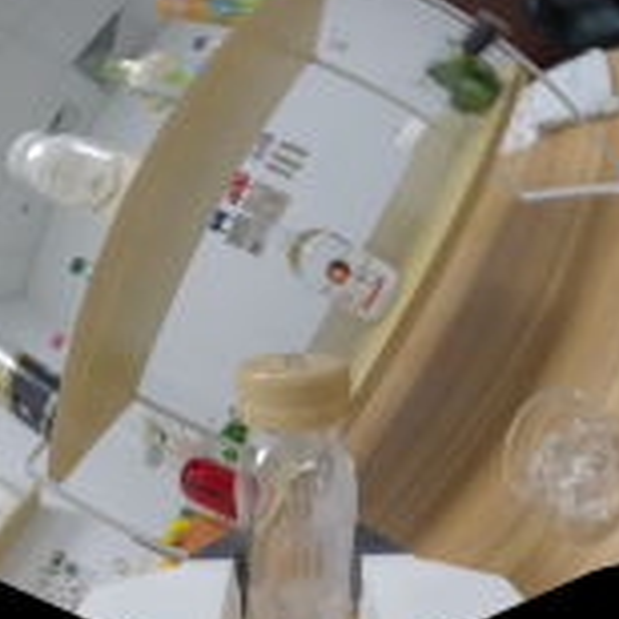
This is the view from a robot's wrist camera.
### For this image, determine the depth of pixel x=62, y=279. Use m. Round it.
1.9

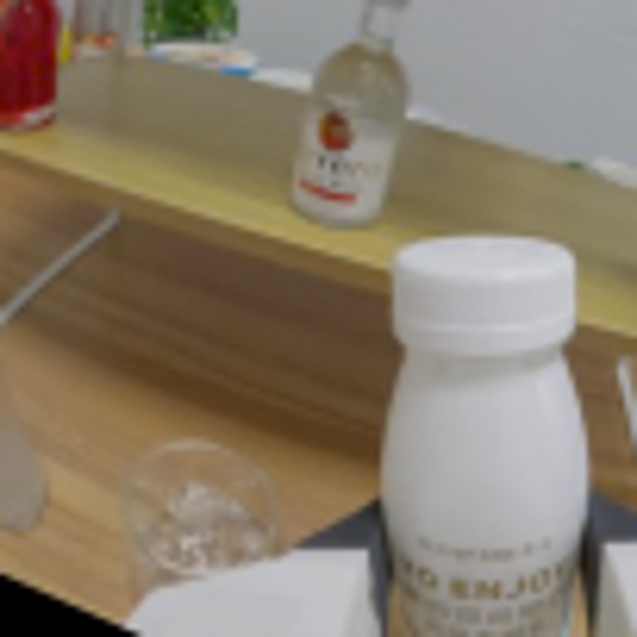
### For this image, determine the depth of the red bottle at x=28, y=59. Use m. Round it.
0.2

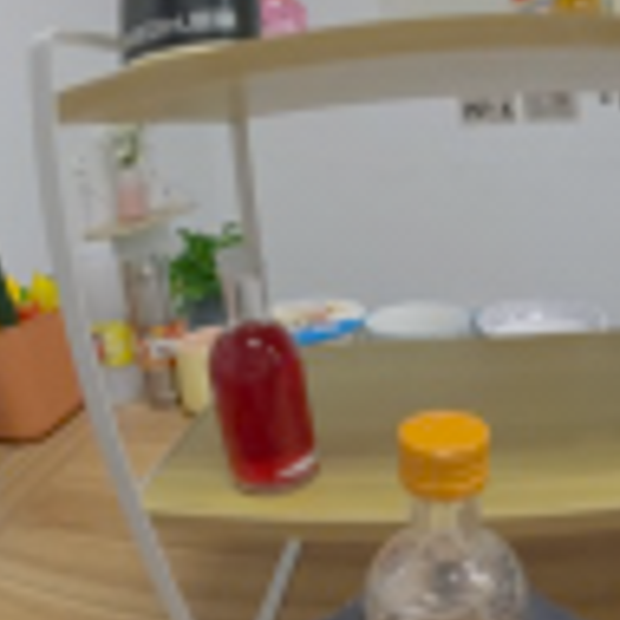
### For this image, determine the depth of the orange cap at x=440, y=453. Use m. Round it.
0.1

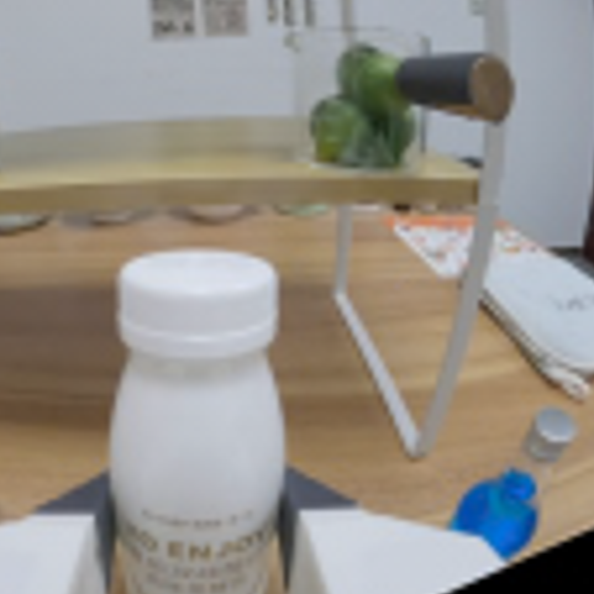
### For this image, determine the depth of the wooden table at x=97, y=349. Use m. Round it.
0.3

